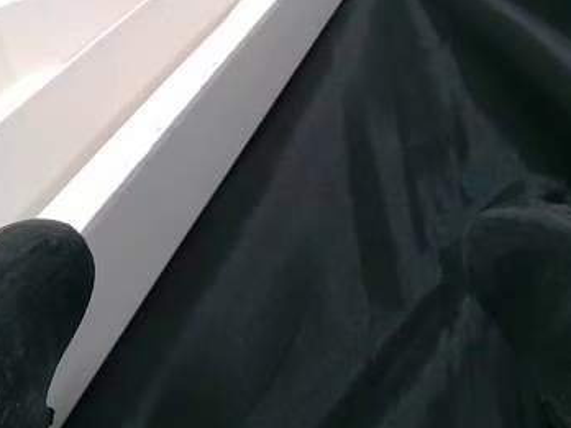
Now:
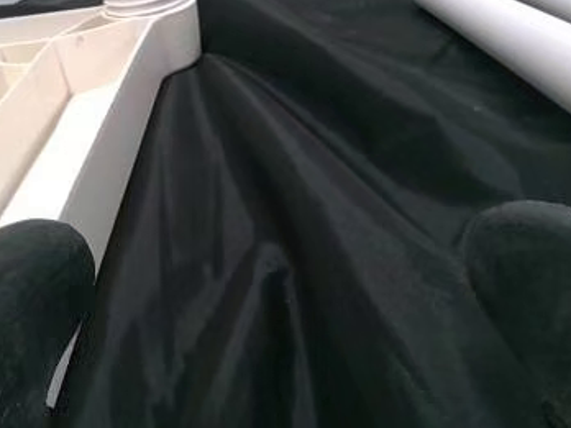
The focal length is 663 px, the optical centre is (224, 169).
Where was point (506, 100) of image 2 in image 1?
out of view
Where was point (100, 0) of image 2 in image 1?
out of view
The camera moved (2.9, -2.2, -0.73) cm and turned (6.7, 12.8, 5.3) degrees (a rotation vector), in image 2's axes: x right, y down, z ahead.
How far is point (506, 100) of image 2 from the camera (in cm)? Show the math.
In image 1: out of view, so can't triangulate
Estimated depth ≈ 28.4 cm
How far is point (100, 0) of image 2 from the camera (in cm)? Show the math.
In image 1: out of view, so can't triangulate
Estimated depth ≈ 46.9 cm
